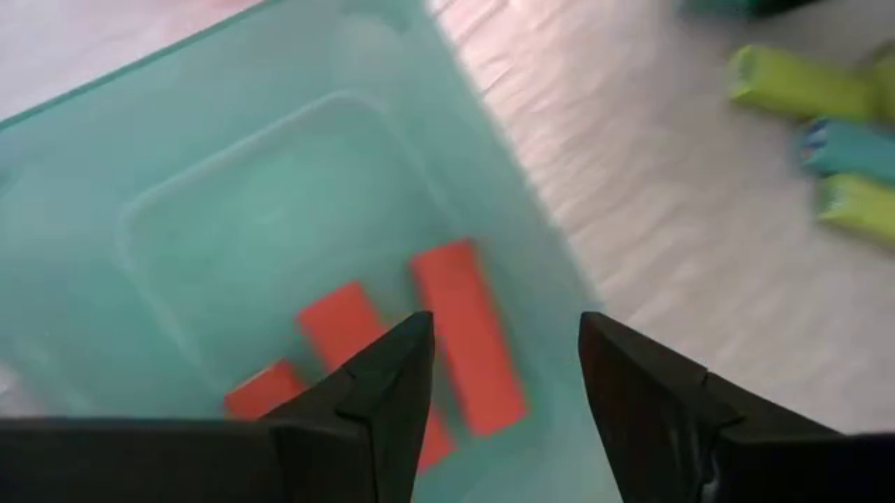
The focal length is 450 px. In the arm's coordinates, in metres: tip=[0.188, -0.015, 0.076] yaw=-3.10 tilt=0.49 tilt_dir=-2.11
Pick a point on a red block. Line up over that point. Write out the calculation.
Red block: pixel (449, 277)
Where the gripper would land: (422, 313)
Error right in the image ~ 0.005 m
Error up in the image ~ 0.015 m
Image right, in the arm's axes = (cos(yaw), sin(yaw)) = (cos(-3.10), sin(-3.10)) = (-0.999, -0.042)
Image up, in the arm's axes = (-sin(yaw), cos(yaw)) = (0.042, -0.999)
Move = error right * image right + error up * image up = 0.005 * (-0.999, -0.042) + 0.015 * (0.042, -0.999) = (-0.004, -0.015) m
New position = tip + move = (0.188, -0.015) + (-0.004, -0.015) = (0.184, -0.030) m
Length of the move = sqrt((-0.004)**2 + (-0.015)**2) = 0.016 m
Lined up before the move (within 0.02 m)? 0.016 < 0.02, so yes
